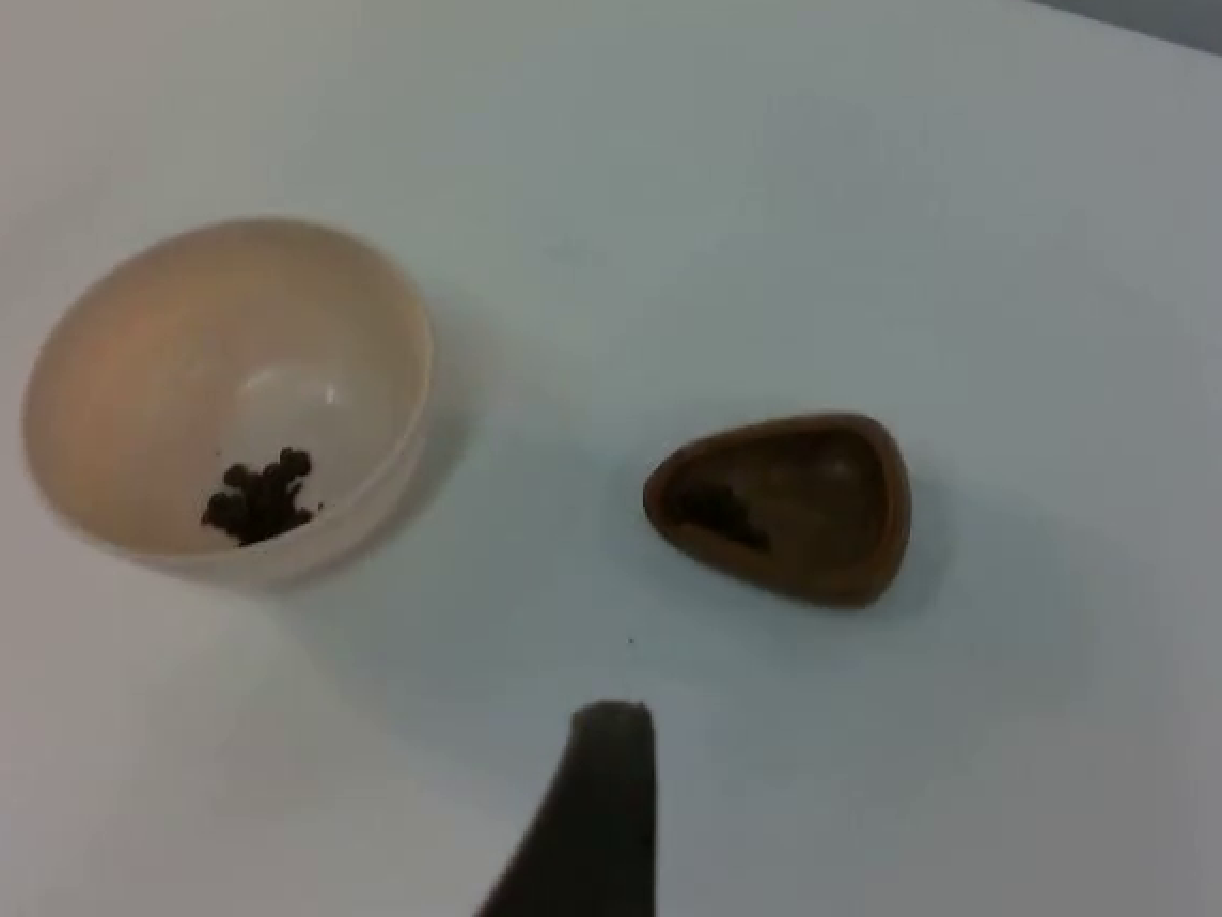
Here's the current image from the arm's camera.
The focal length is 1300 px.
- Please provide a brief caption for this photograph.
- Two containers holding dark pieces
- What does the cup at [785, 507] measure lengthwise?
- 0.093m
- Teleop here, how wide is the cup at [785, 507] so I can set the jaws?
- 0.065m
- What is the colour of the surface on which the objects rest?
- White
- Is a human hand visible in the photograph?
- No
